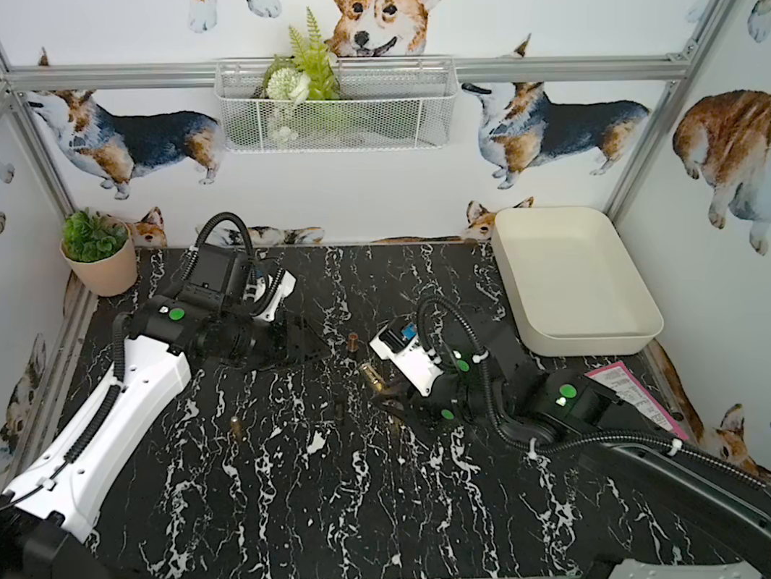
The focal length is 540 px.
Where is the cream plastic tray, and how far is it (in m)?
(583, 310), 0.769 m
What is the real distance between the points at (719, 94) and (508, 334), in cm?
71.7
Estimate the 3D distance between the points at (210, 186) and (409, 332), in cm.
68.4
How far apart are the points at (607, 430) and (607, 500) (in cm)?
47.5
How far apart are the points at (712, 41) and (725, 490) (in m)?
0.797
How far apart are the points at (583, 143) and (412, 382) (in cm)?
73.8
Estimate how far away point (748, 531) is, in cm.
43.4
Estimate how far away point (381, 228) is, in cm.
125.2
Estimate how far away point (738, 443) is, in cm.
88.6
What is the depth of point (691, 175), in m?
0.989
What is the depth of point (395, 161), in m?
1.113
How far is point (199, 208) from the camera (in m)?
1.200
